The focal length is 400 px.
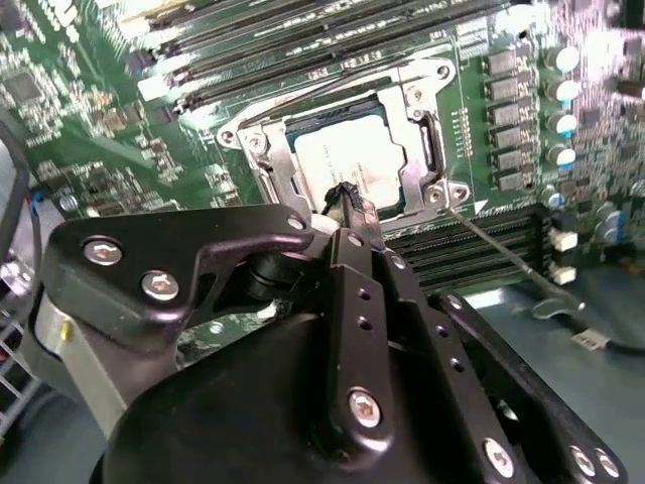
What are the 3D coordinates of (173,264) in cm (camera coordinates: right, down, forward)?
(-3.0, 0.5, 8.0)

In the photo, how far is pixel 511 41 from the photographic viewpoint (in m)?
0.155

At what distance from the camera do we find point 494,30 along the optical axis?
0.502 ft

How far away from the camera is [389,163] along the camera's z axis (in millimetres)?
174

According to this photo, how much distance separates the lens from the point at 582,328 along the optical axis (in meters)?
0.186

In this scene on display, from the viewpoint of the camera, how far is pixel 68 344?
0.074 meters

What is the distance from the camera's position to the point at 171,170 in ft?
0.607

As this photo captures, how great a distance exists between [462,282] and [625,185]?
88 millimetres

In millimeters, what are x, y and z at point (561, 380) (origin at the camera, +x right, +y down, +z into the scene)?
(104, 61, 170)

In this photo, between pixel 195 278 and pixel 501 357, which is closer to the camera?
pixel 195 278

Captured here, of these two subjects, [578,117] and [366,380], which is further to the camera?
[578,117]

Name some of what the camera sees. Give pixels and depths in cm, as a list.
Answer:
- socket (428, 96): 16.3 cm
- cpu (353, 162): 17.4 cm

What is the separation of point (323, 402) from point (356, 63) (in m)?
0.135

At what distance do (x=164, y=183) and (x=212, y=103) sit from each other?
0.153 feet

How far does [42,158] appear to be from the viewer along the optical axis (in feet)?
0.599

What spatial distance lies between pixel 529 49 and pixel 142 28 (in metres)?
0.146

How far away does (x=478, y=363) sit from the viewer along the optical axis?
0.108 m

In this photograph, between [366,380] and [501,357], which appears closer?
[366,380]
